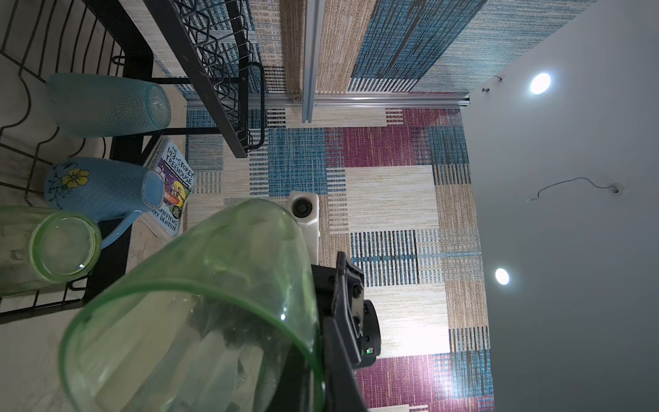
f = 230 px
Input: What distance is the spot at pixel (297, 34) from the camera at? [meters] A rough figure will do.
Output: 0.54 m
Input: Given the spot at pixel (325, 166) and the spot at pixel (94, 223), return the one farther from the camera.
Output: the spot at pixel (325, 166)
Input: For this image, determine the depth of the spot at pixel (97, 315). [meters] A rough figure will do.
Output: 0.07 m
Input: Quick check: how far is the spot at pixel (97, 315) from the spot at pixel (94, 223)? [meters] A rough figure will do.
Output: 0.24 m
